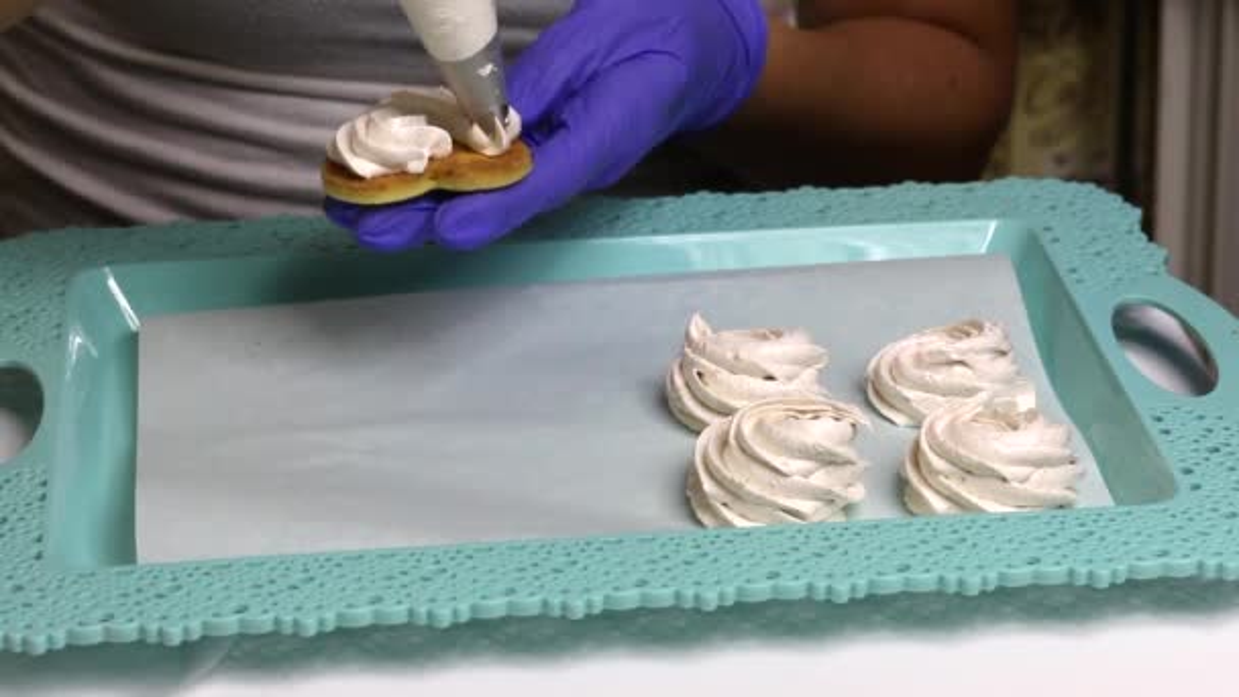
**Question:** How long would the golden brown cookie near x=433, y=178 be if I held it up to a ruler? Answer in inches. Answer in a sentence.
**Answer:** My estimate is 3.0 inches.

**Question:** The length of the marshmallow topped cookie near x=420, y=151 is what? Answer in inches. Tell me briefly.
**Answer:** Around 2.8 inches long.

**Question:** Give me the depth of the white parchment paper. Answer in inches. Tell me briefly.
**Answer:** Around 40.0 inches.

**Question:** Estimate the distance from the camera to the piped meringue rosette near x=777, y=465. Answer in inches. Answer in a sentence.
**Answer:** The piped meringue rosette near x=777, y=465 sits about 36.8 inches away.

